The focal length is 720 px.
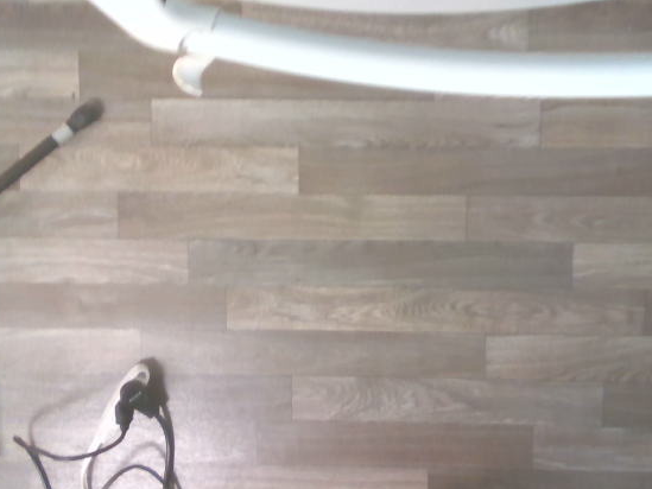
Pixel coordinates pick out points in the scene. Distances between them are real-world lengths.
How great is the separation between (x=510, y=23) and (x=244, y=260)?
0.51 metres

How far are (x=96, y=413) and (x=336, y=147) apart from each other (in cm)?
53.1

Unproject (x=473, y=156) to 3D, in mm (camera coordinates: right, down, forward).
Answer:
(212, -128, 1036)

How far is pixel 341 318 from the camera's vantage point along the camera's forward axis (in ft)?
3.46

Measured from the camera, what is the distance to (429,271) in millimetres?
1046

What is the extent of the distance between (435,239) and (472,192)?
0.09 m

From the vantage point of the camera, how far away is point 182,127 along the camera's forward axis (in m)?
1.06

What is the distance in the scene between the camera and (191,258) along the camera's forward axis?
41.89 inches

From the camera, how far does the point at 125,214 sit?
1.07 metres

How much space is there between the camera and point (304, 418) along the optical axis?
3.504 feet

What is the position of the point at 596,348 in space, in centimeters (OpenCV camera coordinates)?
(38.8, 14.9, 104.1)

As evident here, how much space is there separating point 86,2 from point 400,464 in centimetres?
81.2

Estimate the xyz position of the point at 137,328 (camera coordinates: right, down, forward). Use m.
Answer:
(-0.279, 0.124, 1.073)

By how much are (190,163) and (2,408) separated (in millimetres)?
463

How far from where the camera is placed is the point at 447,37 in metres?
1.03

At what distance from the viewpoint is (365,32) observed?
40.91 inches

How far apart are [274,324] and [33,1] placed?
586mm

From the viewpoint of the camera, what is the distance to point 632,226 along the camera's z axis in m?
1.03
